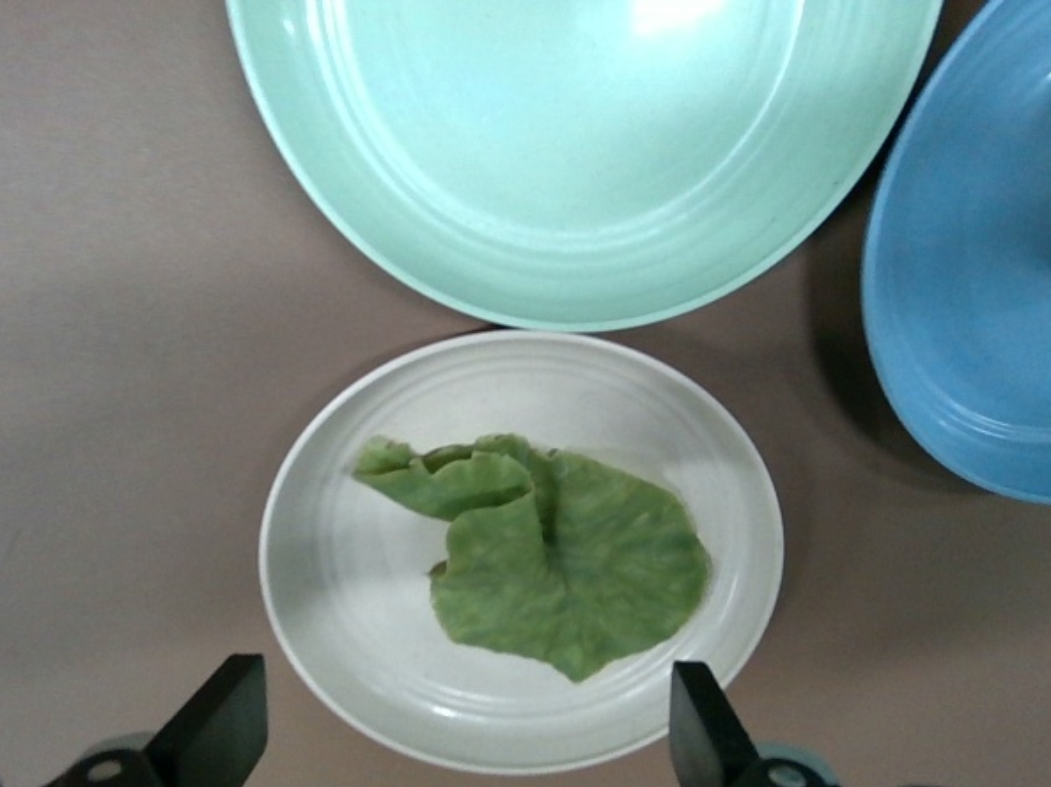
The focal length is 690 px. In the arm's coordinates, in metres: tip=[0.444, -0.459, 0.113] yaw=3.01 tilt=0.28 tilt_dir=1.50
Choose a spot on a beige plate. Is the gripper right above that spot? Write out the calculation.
Beige plate: pixel (350, 587)
Spot straight below the gripper: (478, 512)
Offset right in the picture ≈ -0.055 m
Offset up in the picture ≈ -0.043 m
Picture right, in the arm's axes = (cos(yaw), sin(yaw)) = (cos(3.01), sin(3.01)) = (-0.991, 0.131)
Picture up, in the arm's axes = (-sin(yaw), cos(yaw)) = (-0.131, -0.991)
Move = offset right * picture right + offset up * picture up = -0.055 * (-0.991, 0.131) + (-0.043) * (-0.131, -0.991) = (0.060, 0.035) m
Goal = tip + move = (0.444, -0.459) + (0.060, 0.035) = (0.504, -0.424) m
Length of the move = sqrt(0.060^2 + 0.035^2) = 0.069 m
Lined up (within 0.02 m)? 0.069 >= 0.02, so no
